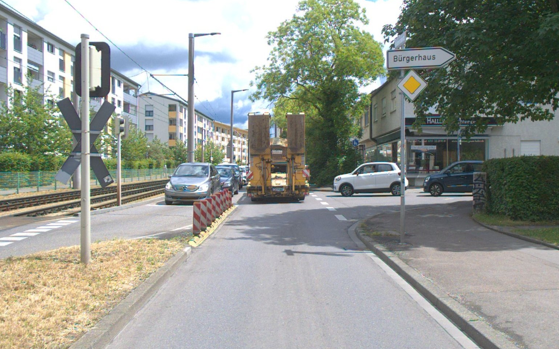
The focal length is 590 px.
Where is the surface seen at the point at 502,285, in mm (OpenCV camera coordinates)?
(2656, 1262, 6999)

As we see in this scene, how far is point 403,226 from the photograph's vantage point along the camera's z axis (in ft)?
46.0

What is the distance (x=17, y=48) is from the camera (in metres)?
52.4

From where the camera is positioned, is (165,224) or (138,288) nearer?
(138,288)

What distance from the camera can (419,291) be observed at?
7.25 meters

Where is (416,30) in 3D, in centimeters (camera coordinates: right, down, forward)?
(410, -409, 1746)

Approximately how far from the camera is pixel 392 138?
38768 millimetres

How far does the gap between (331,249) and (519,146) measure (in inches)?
1084

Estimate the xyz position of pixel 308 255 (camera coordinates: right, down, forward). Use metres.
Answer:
(0.50, 1.33, 10.19)

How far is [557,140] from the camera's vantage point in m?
34.8

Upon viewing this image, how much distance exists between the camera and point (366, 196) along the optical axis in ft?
92.5

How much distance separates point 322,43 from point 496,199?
22700 millimetres

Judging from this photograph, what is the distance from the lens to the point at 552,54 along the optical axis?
49.5 ft

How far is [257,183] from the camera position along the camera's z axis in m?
23.4

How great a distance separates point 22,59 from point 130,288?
52.2 meters

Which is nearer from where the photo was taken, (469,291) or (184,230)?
(469,291)

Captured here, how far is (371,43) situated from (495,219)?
2403 centimetres

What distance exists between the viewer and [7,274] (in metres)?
7.29

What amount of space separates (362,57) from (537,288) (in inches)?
1238

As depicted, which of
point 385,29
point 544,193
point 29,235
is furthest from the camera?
point 385,29

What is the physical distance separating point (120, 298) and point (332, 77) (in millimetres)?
33333

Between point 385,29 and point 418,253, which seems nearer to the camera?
point 418,253

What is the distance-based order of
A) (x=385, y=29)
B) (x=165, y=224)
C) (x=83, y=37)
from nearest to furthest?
(x=83, y=37) < (x=165, y=224) < (x=385, y=29)
